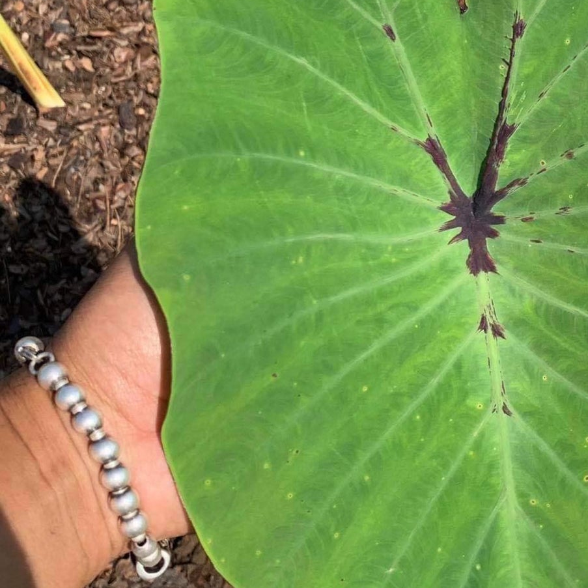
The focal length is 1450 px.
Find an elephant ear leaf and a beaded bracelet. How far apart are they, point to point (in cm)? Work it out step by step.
Elephant ear leaf: at (499, 304), depth ≈ 35.6 cm
Beaded bracelet: at (99, 452), depth ≈ 38.4 cm
Difference in the image plane ≈ 11.3 cm
Depth difference = 38.4 − 35.6 = 2.8 cm
Straight-line distance = √(difference in the image plane² + depth difference²) = √(11.3² + 2.8²) = 11.6 cm
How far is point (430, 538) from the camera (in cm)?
33.4
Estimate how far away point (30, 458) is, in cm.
39.3
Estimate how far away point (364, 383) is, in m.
0.34
